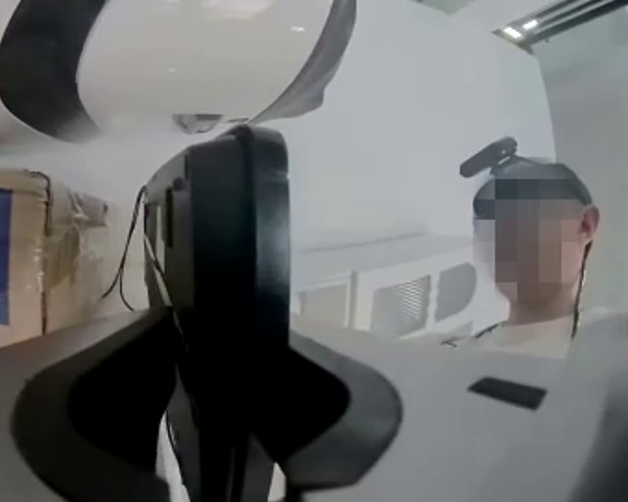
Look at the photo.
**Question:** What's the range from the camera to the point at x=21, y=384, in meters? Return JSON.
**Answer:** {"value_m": 0.034}

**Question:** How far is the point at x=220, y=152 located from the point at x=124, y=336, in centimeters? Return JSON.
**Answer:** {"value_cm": 5.4}

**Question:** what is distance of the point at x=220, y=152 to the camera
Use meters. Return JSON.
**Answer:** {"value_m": 0.058}

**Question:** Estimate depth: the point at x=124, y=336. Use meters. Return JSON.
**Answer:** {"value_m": 0.062}

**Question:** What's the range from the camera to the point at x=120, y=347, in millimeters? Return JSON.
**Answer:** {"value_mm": 58}

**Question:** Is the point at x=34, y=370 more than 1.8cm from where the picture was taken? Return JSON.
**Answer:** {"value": true}

